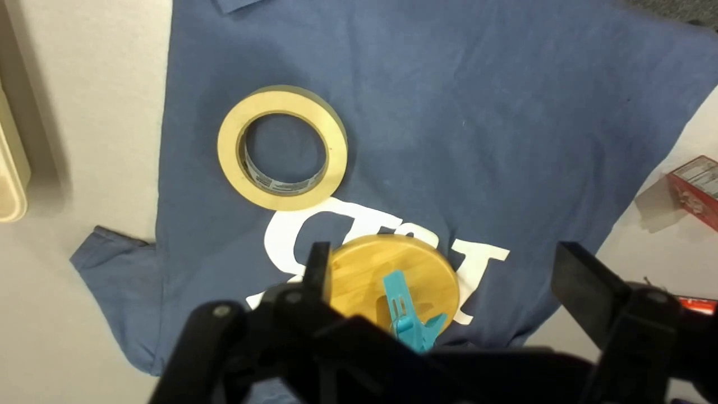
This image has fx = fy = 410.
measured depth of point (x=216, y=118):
370 mm.
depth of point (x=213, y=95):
361 mm.
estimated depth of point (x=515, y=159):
384 mm.
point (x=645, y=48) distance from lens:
337 mm.
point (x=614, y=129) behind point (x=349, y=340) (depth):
279 mm.
